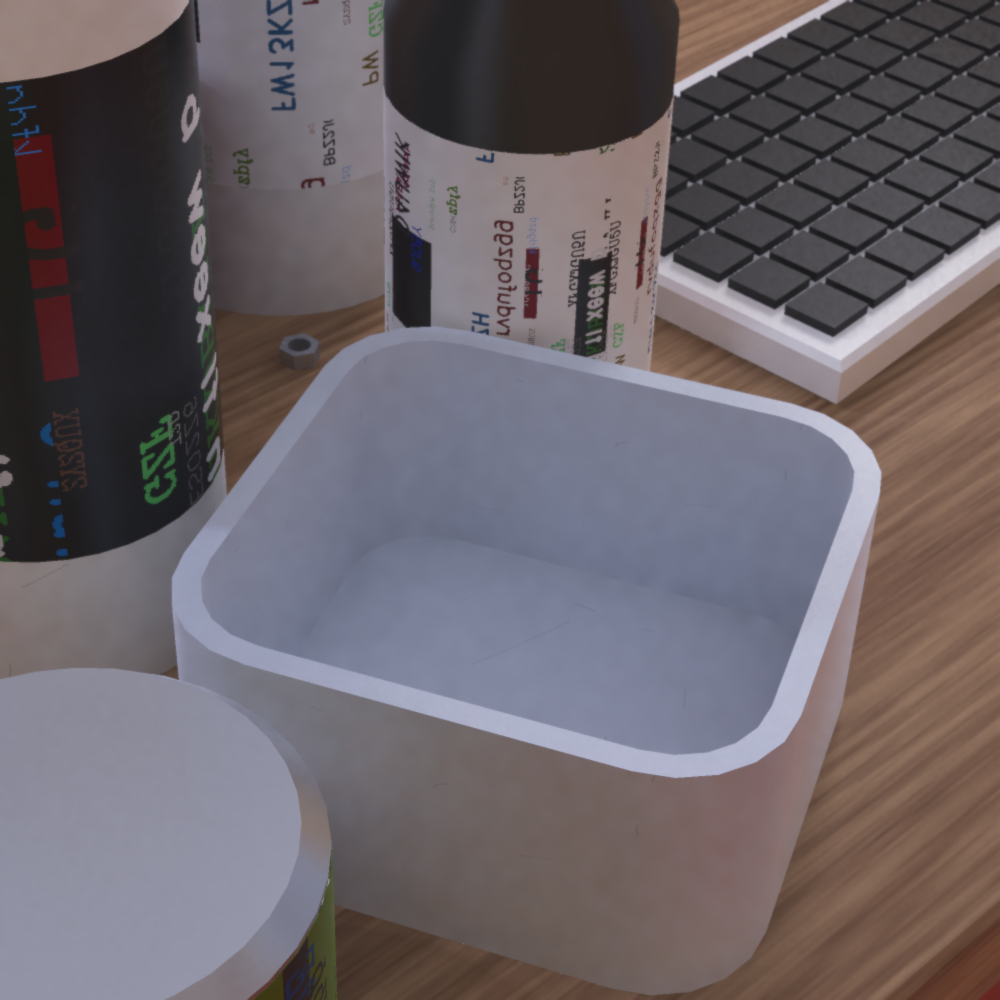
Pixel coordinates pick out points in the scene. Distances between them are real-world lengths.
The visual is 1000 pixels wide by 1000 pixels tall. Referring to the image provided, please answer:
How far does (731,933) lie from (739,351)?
21.1 cm

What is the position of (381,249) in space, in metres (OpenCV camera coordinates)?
(-0.033, -0.069, 0.586)

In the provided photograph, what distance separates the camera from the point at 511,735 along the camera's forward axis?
37.6 centimetres

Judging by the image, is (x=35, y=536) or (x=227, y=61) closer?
(x=35, y=536)

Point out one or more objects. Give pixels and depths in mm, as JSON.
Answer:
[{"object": "nut", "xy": [299, 352], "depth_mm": 563}]

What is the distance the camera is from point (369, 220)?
1.894ft

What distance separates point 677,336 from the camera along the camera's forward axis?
1.914 ft

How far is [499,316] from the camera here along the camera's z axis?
0.472 metres

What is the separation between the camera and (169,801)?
0.963ft

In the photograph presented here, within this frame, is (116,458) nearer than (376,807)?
No

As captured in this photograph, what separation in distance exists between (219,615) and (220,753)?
12.4 centimetres

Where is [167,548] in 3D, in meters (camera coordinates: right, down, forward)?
(-0.071, 0.010, 0.454)

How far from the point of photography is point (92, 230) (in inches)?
15.63

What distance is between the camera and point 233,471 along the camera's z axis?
531 millimetres

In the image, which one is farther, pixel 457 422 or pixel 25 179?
pixel 457 422

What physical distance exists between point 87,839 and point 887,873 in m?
0.200

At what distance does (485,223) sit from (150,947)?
0.223m

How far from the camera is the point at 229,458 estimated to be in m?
0.535
